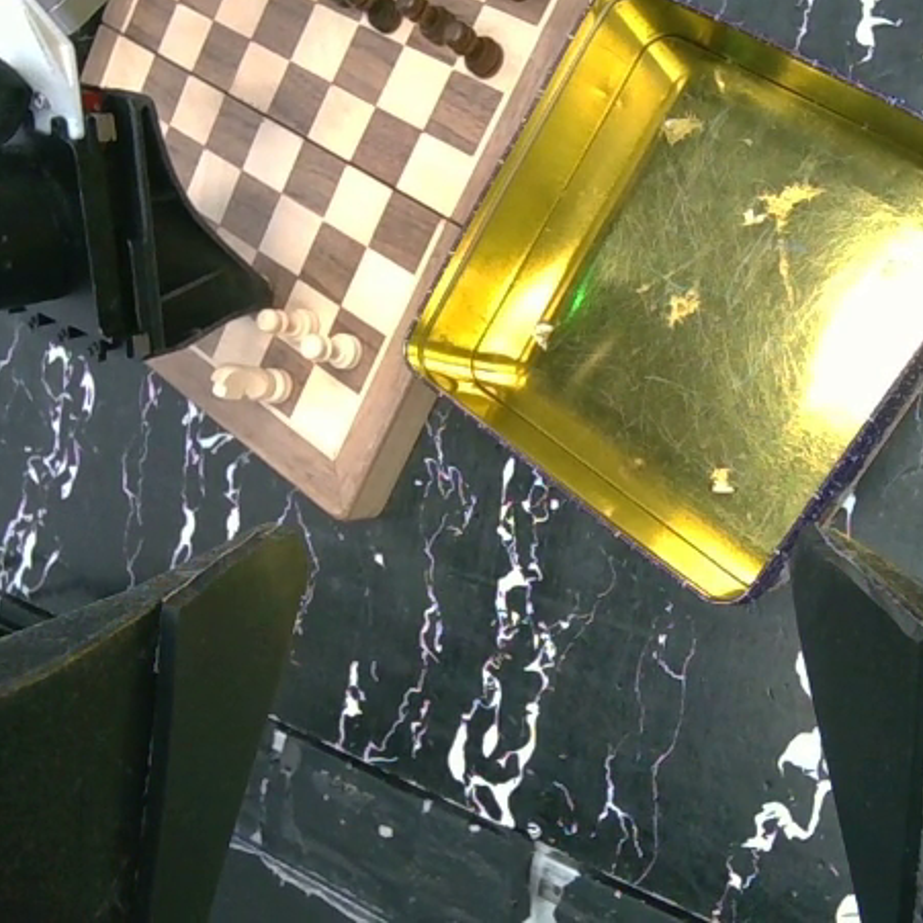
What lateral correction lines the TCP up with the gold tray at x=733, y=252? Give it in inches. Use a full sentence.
To be in line with the gold tray at x=733, y=252, the fingertips should slide 2.7 in right.
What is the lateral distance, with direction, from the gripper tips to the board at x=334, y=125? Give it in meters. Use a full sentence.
The lateral shift required before the jaws line up with the board at x=334, y=125 is 0.105 m left.
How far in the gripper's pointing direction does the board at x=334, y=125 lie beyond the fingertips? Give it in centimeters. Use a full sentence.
Along where the gripper points, the separation between its tips and the board at x=334, y=125 is 29.5 cm.
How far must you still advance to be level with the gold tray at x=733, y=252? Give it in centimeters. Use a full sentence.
In the gripper's forward direction, the gap from the tips to the gold tray at x=733, y=252 measures 19.8 cm.
